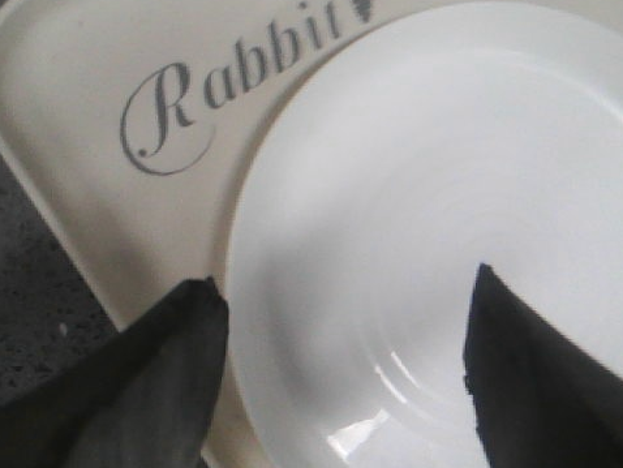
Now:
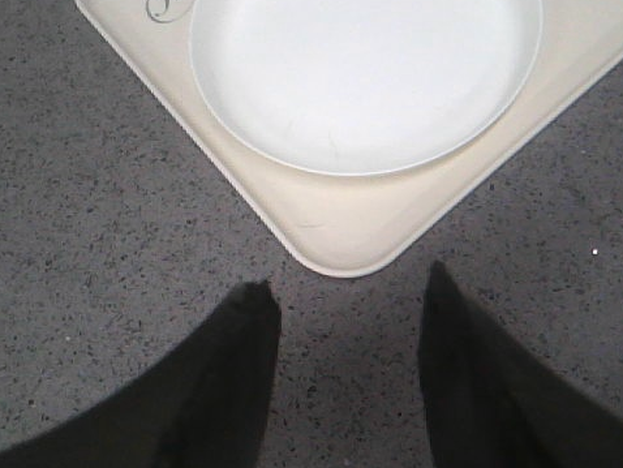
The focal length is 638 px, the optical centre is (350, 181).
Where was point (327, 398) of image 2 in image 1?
out of view
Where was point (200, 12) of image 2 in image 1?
[250, 208]
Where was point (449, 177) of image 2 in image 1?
out of view
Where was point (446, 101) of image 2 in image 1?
hidden
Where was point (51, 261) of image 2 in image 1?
out of view
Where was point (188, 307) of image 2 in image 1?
out of view
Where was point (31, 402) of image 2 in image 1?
out of view
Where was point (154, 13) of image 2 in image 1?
[136, 149]
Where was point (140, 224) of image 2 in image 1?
out of view
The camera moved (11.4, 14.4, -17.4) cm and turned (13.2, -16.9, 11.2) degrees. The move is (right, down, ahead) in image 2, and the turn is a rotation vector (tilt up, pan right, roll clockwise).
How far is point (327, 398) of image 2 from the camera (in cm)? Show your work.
Match in image 1: out of view, so can't triangulate
Depth by eye ≈ 27.8 cm
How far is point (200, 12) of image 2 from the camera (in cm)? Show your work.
Match in image 1: (250, 208)
Lens distortion: small
Without the rotation = (250, 208) rotated by (-13.2, 16.9, -11.2) degrees = (461, 361)
Parallax in y = 361 − 12 = 349 px
Pixels from centre = 361 − 181 = 180 px
Depth = (focal length × move down − pixels from centre × move ahead) / parallax = (638 × 14.4 − 180 × (-17.4)) / 349 = (9187.2 − (-3132)) / 349 = 12319.2 / 349 = 35.3 cm
